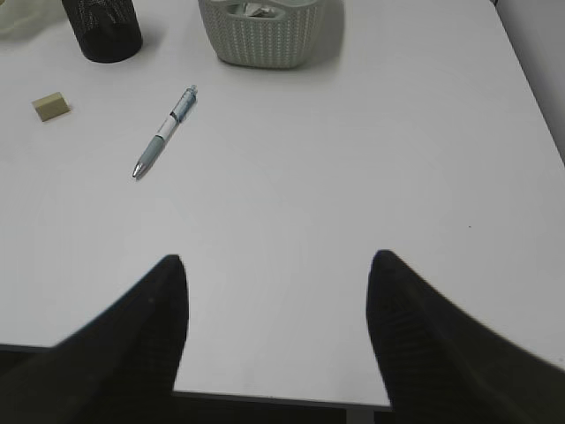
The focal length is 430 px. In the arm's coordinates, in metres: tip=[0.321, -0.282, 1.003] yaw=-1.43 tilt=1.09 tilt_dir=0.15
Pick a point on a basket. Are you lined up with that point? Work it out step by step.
Basket: at (269, 36)
Spot straight below the gripper: below the image
Gap right in the image: about -0.007 m
Gap up in the image: about 0.392 m
Image right, in the arm's axes = (cos(yaw), sin(yaw)) = (cos(-1.43), sin(-1.43)) = (0.140, -0.990)
Image up, in the arm's axes = (-sin(yaw), cos(yaw)) = (0.990, 0.140)
Move = gap right * image right + gap up * image up = -0.007 * (0.140, -0.990) + 0.392 * (0.990, 0.140) = (0.387, 0.062) m
Target = tip + move = (0.321, -0.282) + (0.387, 0.062) = (0.708, -0.220) m
Distance to move = sqrt(0.387^2 + 0.062^2) = 0.392 m
Lined up (within 0.02 m)? 0.392 >= 0.02, so no
